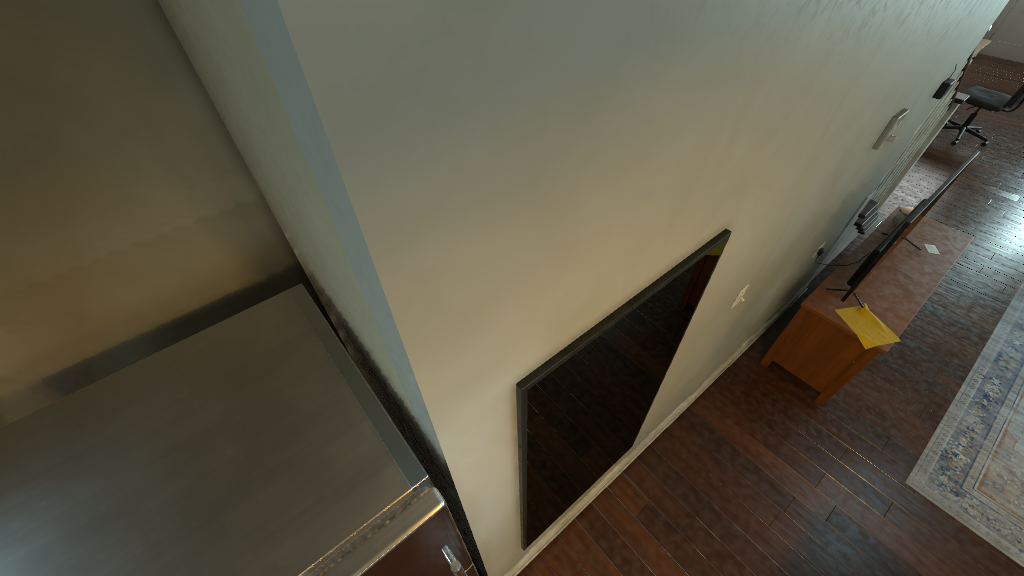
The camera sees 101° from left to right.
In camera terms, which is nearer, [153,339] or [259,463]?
[259,463]

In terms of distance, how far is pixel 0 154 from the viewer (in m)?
0.909

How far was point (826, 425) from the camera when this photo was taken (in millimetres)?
2608

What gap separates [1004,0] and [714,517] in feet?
9.045

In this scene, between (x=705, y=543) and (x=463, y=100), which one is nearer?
(x=463, y=100)

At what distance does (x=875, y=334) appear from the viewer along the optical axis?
2273mm

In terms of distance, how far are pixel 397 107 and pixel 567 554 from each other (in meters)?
2.404

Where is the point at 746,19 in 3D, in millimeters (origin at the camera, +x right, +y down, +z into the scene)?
(348, -398, 628)

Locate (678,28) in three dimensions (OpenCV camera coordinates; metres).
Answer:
(0.212, -0.330, 0.539)

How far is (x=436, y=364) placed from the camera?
62.2 centimetres

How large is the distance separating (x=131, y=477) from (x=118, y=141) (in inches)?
30.45

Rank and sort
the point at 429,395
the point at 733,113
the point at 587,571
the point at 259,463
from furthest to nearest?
the point at 587,571 > the point at 259,463 > the point at 733,113 > the point at 429,395

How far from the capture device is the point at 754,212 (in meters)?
1.241

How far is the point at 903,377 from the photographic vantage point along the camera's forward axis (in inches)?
111.01

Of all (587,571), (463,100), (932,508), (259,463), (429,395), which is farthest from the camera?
(932,508)

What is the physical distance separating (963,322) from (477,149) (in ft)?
14.117

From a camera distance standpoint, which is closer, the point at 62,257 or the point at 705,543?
the point at 62,257

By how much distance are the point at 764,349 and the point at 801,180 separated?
1.980 meters

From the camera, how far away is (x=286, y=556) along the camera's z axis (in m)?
0.753

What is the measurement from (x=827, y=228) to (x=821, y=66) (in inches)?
70.94

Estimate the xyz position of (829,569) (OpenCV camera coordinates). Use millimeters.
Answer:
(1581, 1402, 2109)

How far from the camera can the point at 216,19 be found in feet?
1.547

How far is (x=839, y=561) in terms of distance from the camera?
2131 mm
